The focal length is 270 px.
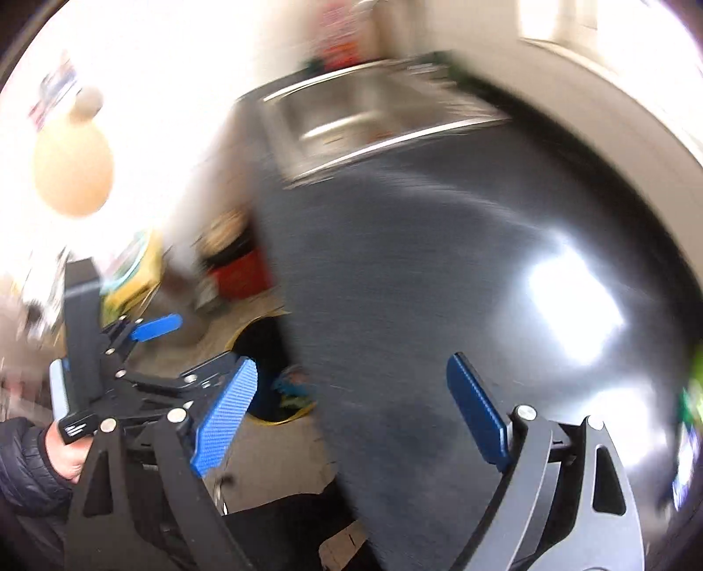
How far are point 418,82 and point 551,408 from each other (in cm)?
64.8

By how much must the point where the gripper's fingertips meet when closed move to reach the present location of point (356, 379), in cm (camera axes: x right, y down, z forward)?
(0.1, 4.3, 9.8)

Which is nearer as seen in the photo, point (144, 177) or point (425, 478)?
point (425, 478)

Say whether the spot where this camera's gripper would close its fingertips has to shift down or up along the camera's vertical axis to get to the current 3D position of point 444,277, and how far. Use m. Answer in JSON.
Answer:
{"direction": "up", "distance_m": 0.048}

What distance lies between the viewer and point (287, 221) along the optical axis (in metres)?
0.332

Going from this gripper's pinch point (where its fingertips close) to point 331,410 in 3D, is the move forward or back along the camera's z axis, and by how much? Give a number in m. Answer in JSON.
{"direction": "forward", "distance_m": 0.089}

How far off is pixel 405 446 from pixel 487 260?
19.6cm

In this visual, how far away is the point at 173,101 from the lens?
0.600 meters

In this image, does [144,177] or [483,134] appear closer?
[483,134]

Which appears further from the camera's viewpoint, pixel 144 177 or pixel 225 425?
pixel 144 177

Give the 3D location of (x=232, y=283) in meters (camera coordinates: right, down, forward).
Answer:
(-0.539, -0.023, 1.113)

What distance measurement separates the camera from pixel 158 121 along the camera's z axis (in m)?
0.627

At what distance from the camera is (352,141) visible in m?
0.668

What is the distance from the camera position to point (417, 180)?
32.4cm

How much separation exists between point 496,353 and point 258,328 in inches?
20.86

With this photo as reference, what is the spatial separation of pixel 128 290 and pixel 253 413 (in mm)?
773

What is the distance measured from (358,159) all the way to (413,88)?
1.012ft

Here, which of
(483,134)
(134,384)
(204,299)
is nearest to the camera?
(134,384)

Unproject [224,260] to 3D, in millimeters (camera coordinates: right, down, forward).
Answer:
(-525, -115, 1003)

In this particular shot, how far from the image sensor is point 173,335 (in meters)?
1.052

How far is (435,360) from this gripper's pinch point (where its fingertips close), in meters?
0.119

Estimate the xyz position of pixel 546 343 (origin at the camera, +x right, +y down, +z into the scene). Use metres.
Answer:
(0.182, 0.051, 0.203)

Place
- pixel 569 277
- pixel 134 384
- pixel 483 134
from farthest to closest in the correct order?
pixel 483 134, pixel 569 277, pixel 134 384

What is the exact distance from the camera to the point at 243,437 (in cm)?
91.3

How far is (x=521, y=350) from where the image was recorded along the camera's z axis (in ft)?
0.680

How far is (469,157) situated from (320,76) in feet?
1.857

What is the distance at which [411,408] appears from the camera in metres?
0.207
